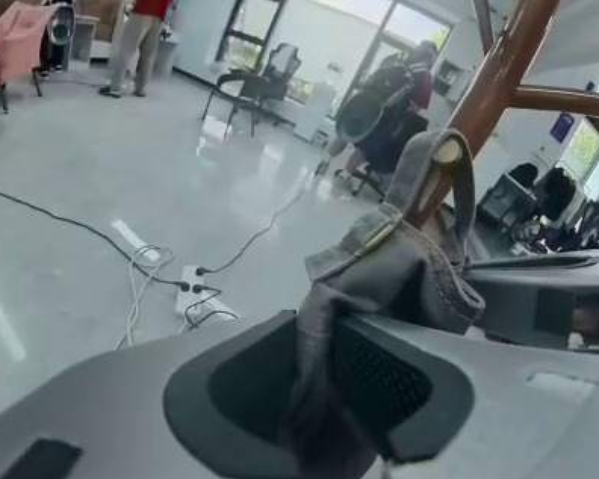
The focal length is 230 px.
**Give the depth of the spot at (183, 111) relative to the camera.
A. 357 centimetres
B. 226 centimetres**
B

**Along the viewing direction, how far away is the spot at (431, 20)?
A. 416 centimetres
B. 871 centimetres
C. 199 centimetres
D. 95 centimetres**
C

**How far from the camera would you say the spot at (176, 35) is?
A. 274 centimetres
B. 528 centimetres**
A

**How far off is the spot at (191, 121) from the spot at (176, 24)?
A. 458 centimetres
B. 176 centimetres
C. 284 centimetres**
C

